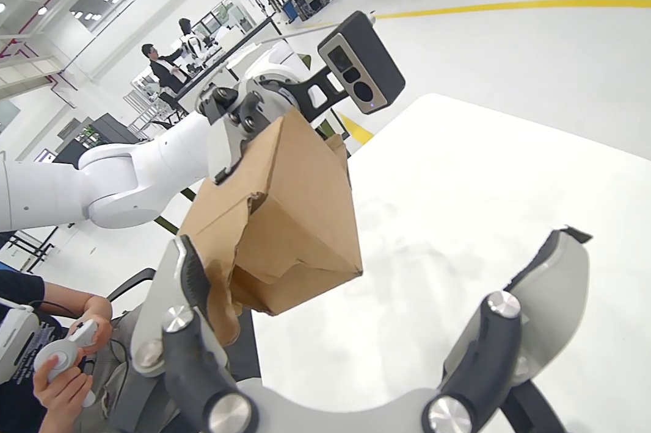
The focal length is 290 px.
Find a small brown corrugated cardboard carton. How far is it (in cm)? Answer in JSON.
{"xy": [273, 235], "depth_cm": 14.6}
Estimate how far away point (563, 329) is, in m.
0.073
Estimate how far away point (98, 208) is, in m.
0.382
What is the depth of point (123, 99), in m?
4.966
